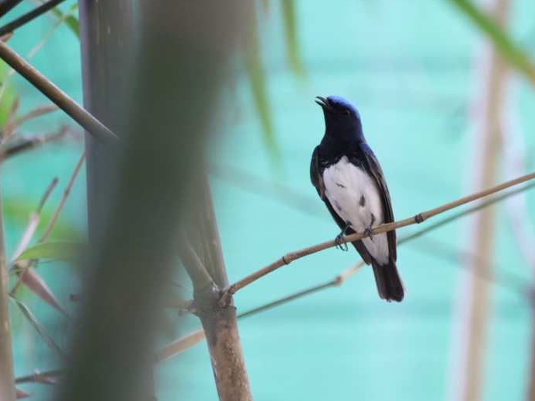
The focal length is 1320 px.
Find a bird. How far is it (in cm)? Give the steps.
Pixel: (356, 191)
Opposite edges: (324, 98), (394, 301)
Size in pixels = sqrt((394 - 324)^2 + (301 - 98)^2) = 215 px
Actual size: about 16.8 cm
Depth = focal length * actual size / size in pixels = 1320 * 16.8 / 215 = 103.1 cm
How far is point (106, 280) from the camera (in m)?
0.423
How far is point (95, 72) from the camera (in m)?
0.596
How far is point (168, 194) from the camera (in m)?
0.422
